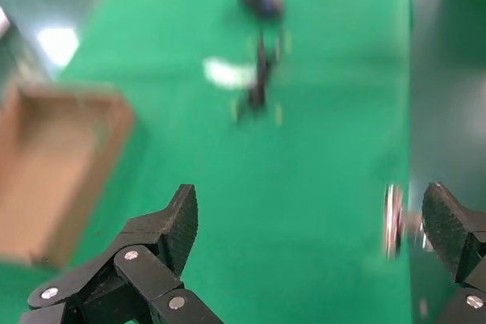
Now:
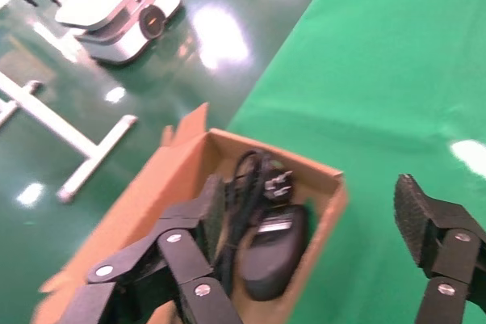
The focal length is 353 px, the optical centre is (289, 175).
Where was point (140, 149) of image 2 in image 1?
out of view
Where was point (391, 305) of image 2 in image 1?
[163, 167]
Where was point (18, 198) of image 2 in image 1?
out of view
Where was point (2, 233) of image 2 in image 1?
out of view
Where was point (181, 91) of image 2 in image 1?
hidden
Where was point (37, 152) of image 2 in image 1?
out of view
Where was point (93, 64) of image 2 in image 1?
out of view
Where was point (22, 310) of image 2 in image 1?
out of view
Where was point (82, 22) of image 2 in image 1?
out of view
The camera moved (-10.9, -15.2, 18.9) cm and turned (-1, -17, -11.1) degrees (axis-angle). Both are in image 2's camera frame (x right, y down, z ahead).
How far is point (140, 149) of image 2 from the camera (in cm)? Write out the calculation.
Same point in image 1: out of view, so can't triangulate
Depth ≈ 158.6 cm
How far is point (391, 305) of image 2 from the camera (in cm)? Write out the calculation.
Same point in image 1: (163, 167)
Lens distortion: small
Corrected for the turn = (163, 167) rotated by (1, 17, 11.1) degrees = (276, 148)
Disparity in y = 148 - 305 = -157 px
Pixels from centre = 148 - 175 = -27 px
Depth = (focal length · move down - pixels from centre · move ahead) / disparity = (353 · (-15.2) - (-27) · 18.9) / (-157) = (-5365.6 - (-510.3)) / (-157) = -4855.3 / (-157) = 30.9 cm
